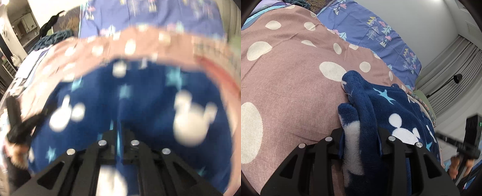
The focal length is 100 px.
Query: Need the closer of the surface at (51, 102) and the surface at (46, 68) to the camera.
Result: the surface at (51, 102)
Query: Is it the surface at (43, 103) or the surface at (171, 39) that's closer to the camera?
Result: the surface at (43, 103)
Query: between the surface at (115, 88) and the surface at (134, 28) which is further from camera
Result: the surface at (134, 28)
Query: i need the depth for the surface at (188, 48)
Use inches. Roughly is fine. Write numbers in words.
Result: fifteen inches
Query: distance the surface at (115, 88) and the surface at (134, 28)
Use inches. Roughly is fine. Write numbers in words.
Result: twenty-one inches
